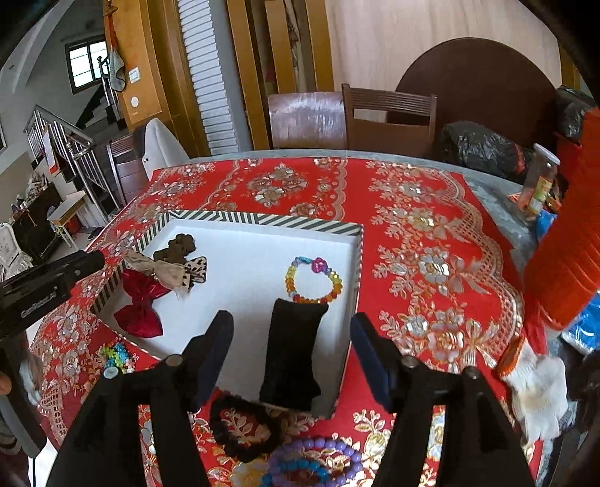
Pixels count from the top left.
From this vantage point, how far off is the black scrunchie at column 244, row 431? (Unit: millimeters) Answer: 160 millimeters
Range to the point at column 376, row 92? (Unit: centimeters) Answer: 66.2 centimeters
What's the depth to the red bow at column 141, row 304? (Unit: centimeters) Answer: 24.6 centimeters
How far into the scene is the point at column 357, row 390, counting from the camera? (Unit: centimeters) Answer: 17.8 centimeters
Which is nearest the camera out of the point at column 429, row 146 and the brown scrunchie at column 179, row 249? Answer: the brown scrunchie at column 179, row 249
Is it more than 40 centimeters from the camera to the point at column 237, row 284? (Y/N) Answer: N
